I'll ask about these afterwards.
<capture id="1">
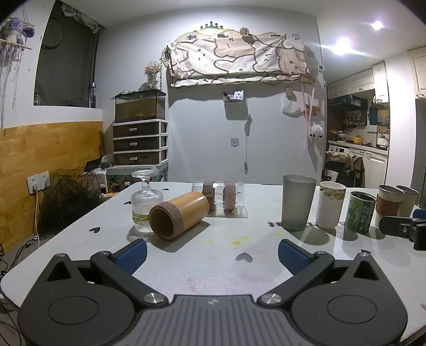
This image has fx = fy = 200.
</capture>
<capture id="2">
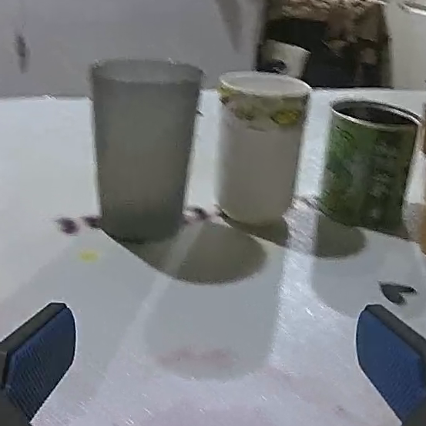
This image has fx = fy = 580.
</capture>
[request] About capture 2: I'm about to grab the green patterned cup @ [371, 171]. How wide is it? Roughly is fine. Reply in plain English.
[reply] 0.07 m
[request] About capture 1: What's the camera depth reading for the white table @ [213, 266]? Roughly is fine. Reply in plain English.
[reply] The camera is 0.30 m from the white table @ [213, 266].
